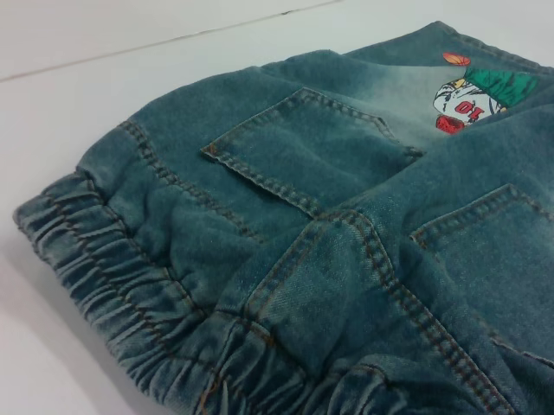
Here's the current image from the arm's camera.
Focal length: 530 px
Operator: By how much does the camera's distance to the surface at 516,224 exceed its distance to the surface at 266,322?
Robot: ~0.086 meters
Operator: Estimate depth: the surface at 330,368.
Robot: ~0.234 meters
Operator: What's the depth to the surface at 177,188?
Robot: ~0.299 meters
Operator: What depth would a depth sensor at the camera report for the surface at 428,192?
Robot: ~0.315 meters
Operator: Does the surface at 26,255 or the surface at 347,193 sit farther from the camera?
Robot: The surface at 347,193
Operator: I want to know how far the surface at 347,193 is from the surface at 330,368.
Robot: ~0.126 meters
